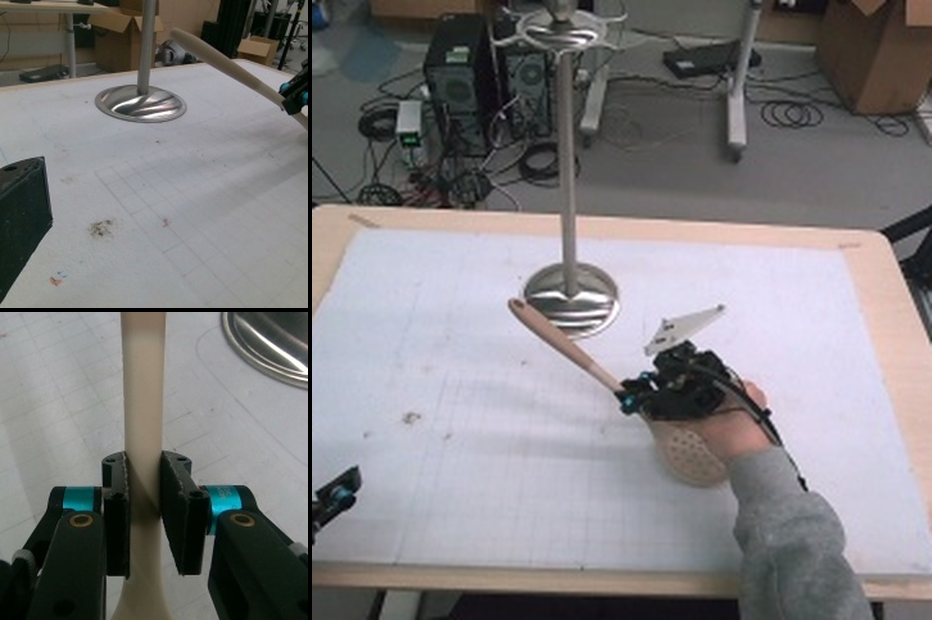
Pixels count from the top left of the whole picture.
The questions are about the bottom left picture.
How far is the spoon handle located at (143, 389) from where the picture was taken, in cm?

The camera is 8.8 cm from the spoon handle located at (143, 389).

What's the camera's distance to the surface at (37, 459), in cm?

I'd say 17.5 cm.

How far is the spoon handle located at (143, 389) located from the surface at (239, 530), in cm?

About 4.9 cm, straight-line.

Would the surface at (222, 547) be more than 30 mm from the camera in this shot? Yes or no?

yes

